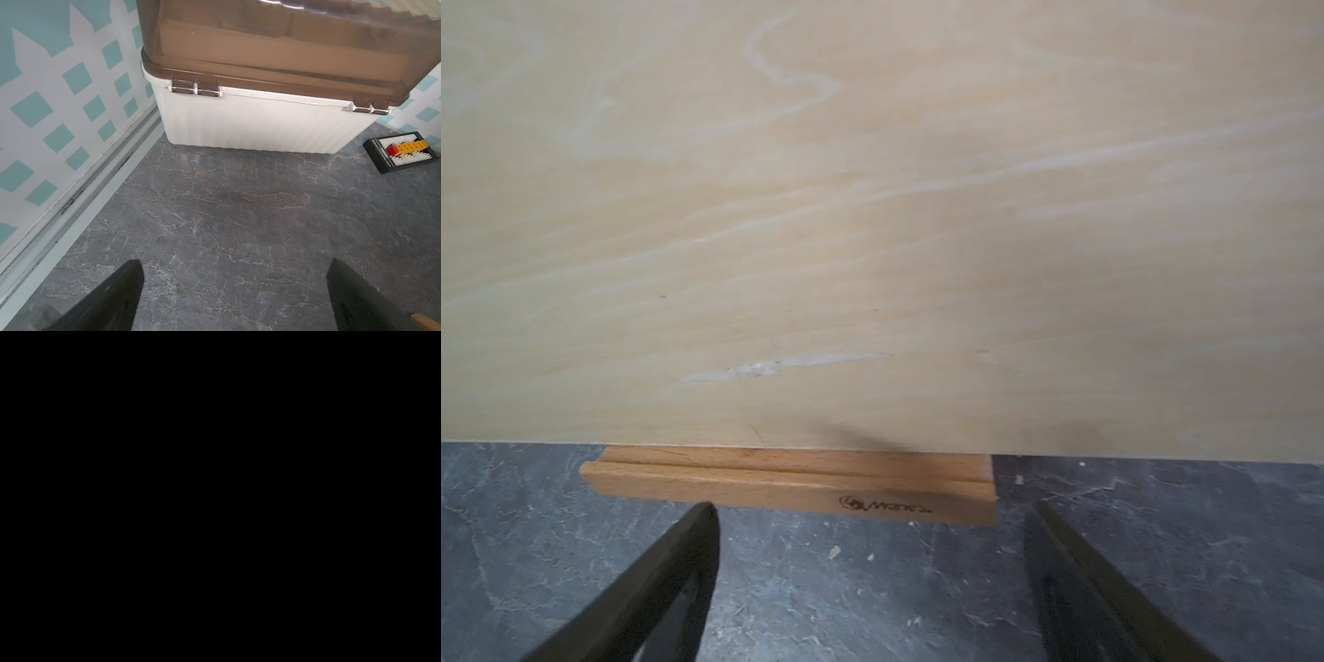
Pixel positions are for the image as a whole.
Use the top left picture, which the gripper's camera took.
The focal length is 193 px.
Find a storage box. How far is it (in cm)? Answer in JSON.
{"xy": [252, 126], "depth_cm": 27.2}
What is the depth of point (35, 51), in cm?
19.2
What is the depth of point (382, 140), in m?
0.383
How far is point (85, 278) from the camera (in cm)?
21.7
